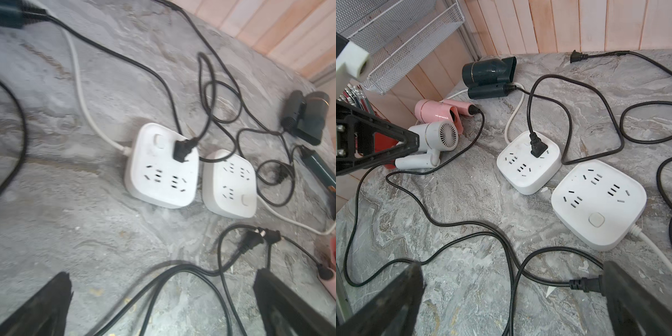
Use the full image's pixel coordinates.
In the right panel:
Q1. Lateral offset, tool tip to the seated plug near [537, 145]?
A1. right: 1.4 in

Q2. Estimate how far from the lens the seated plug near [537, 145] is.
A2. approx. 12.1 in

